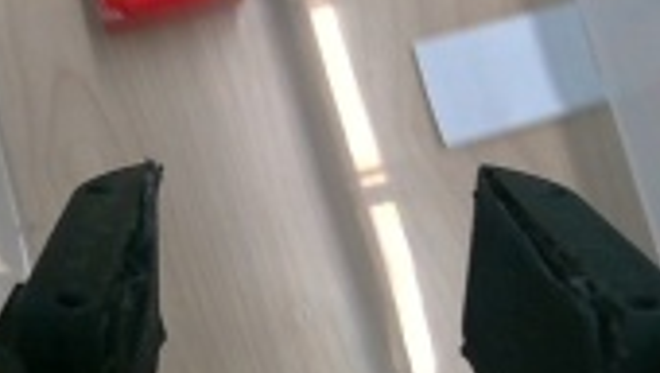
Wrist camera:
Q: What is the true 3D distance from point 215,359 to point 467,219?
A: 3.3 inches
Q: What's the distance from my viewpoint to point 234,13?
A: 9.6 inches
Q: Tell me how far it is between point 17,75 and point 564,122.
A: 6.3 inches
